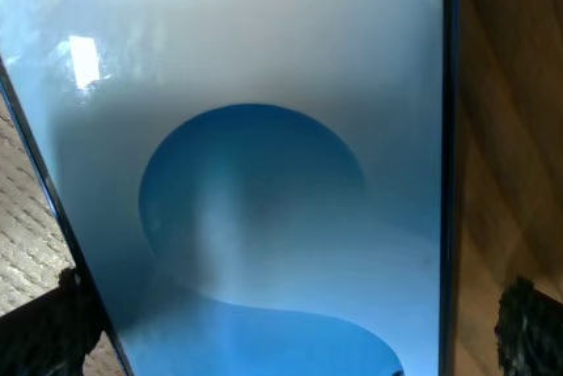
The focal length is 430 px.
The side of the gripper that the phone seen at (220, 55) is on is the left.
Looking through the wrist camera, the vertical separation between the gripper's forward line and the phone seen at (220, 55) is 0.06 metres up.
